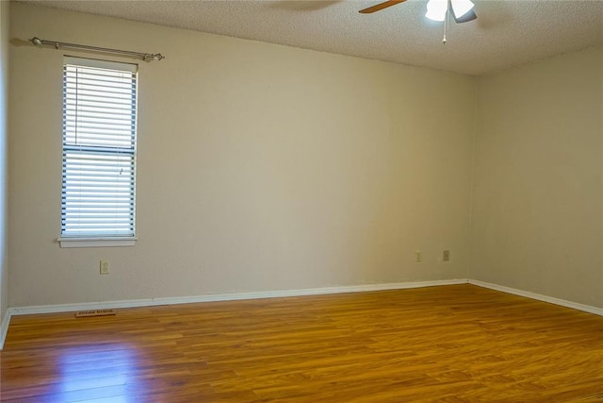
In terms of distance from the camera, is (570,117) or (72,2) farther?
(570,117)

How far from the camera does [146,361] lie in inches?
115

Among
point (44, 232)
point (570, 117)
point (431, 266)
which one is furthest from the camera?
point (431, 266)

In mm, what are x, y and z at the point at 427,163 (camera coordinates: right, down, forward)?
(1425, -427, 5656)

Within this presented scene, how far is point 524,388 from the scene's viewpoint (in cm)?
268

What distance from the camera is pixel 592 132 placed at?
4613 mm

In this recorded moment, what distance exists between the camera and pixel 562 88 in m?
4.88

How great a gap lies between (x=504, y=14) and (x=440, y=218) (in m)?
2.51

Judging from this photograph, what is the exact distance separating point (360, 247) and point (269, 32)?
2339 mm

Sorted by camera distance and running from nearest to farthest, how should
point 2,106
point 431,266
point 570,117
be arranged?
point 2,106
point 570,117
point 431,266

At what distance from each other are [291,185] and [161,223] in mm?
1298

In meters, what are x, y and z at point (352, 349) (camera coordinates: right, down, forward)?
(0.34, 0.97, 3.26)

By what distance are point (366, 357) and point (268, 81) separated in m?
2.80

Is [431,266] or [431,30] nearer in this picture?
[431,30]

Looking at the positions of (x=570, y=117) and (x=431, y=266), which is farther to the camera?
(x=431, y=266)

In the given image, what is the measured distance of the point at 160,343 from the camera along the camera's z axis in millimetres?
3295

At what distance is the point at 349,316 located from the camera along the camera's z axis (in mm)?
4148

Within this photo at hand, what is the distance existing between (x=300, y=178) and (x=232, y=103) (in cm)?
99

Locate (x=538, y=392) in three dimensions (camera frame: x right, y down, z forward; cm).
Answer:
(125, 100, 263)

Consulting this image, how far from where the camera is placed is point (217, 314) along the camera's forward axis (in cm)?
410

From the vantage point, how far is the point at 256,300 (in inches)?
185

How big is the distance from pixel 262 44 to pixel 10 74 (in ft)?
7.01

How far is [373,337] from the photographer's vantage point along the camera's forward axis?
3561 mm
